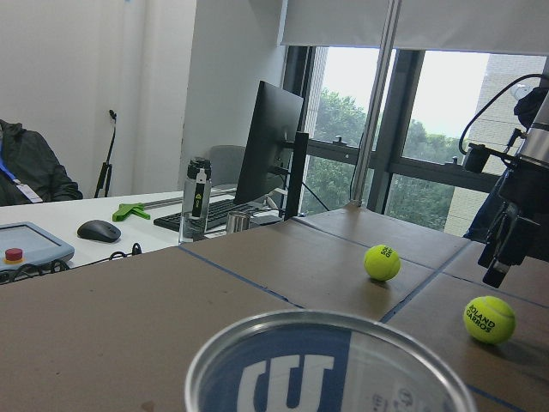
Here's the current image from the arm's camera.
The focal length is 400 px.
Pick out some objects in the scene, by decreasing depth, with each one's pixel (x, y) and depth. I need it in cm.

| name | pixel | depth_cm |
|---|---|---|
| black keyboard | [219, 210] | 141.6 |
| green plastic tool | [124, 210] | 124.2 |
| black computer monitor | [274, 150] | 120.8 |
| clear bottle | [196, 192] | 102.0 |
| black computer mouse | [100, 230] | 101.8 |
| metal cup | [237, 221] | 98.9 |
| yellow tennis ball | [381, 262] | 73.8 |
| yellow tennis ball | [489, 319] | 56.5 |

